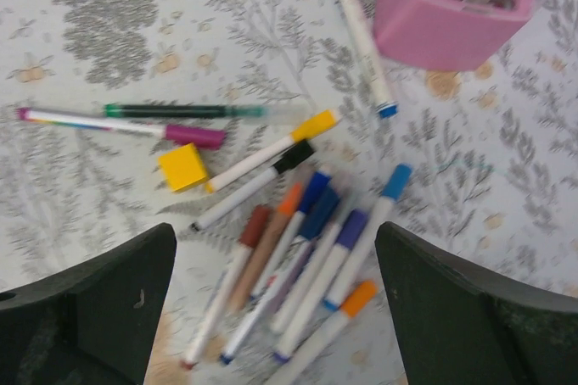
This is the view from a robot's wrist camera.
Looking at this photo, what's the depth of the yellow cube at x=182, y=164?
A) 0.455 m B) 0.244 m
=> B
gripper aperture needed for the yellow cube at x=182, y=164?
A) 0.026 m B) 0.014 m
=> A
In this picture, how far from the camera is the stubby blue cap at x=401, y=173?
A) 0.062 m B) 0.279 m C) 0.029 m D) 0.132 m
=> B
For the log: distance between the yellow cube at x=182, y=164 and the stubby blue cap at x=401, y=173?
A) 0.291 m B) 0.162 m C) 0.524 m D) 0.942 m
=> B
The magenta cap at x=206, y=138 is how far from the camera?
A) 0.552 m B) 1.168 m C) 0.261 m
=> C
